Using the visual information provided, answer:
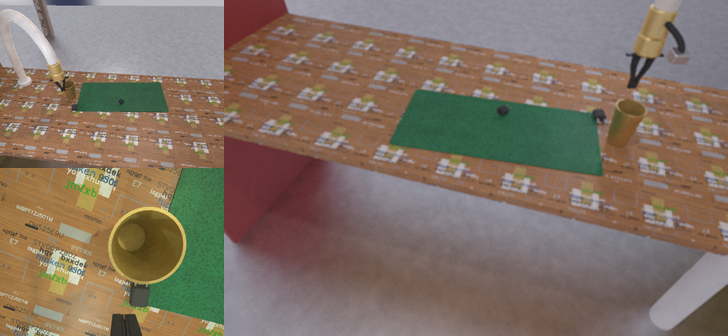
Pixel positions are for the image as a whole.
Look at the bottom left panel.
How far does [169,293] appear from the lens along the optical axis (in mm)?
264

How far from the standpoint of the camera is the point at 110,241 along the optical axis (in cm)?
13.7

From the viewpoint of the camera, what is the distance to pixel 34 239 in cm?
24.7

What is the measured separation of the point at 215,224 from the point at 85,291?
0.827ft

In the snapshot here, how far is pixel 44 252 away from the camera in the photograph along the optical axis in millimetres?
251

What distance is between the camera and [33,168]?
0.226 meters

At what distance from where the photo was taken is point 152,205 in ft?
0.781

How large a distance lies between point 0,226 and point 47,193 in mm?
99

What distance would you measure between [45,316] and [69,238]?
157 mm

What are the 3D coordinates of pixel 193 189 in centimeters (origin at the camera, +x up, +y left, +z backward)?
(10.0, -13.0, -23.1)

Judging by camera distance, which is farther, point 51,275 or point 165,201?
point 51,275

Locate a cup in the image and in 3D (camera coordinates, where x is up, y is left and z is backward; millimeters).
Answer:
[147, 245], at (10, -55, -228)

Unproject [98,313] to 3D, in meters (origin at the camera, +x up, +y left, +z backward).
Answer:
(-0.116, 0.026, -0.274)

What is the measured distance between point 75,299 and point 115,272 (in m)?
0.091

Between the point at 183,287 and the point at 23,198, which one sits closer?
the point at 23,198

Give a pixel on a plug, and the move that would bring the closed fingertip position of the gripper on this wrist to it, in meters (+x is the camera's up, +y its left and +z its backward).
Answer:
(139, 295), offset (-0.010, -0.035, -0.107)

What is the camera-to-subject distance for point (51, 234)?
24.5cm

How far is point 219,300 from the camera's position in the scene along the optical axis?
0.268 metres
